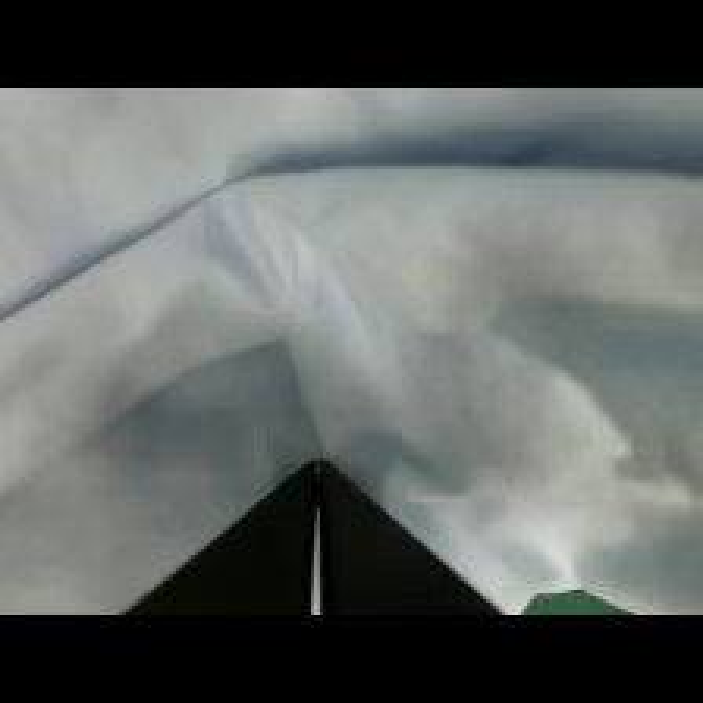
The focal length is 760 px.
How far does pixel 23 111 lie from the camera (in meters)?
0.136
